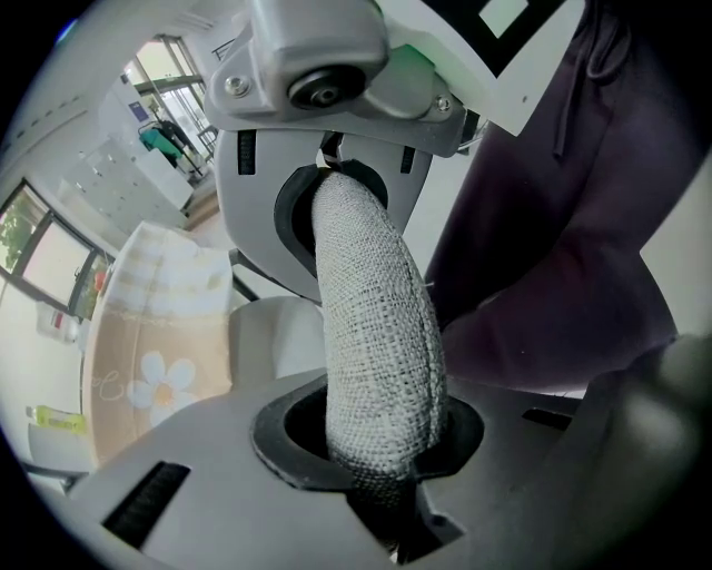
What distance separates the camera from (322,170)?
69 mm

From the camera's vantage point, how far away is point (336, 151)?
0.061 metres

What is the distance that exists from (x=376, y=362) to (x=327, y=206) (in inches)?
2.56

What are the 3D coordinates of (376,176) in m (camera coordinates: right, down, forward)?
(0.009, -0.051, 0.071)

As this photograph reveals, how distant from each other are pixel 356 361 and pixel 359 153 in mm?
81

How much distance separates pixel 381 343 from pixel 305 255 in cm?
6.0

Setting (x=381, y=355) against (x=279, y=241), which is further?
(x=279, y=241)

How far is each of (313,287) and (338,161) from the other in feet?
0.235

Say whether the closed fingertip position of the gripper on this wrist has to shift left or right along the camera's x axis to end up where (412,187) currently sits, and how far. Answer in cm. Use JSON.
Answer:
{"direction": "right", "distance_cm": 2.1}

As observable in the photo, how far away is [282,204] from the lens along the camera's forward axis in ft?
0.205

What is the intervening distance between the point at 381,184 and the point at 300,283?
70 millimetres

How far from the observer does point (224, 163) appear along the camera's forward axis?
43mm

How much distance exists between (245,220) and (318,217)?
32mm

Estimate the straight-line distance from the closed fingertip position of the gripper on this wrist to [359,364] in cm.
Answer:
6.8

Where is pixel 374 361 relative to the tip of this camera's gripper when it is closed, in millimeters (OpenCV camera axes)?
(-3, -30, -63)

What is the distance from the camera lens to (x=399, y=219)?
0.095 metres

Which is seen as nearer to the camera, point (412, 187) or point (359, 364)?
point (359, 364)

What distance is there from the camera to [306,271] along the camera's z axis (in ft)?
0.304

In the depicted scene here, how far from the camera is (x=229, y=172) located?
0.150ft

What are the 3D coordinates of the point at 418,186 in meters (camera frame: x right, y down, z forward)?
(0.033, -0.054, 0.082)

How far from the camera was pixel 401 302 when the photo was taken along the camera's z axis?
0.052 metres

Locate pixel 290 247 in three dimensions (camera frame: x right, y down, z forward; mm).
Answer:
(-33, -18, 79)

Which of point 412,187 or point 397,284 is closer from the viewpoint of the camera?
point 397,284

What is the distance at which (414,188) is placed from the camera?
82 millimetres
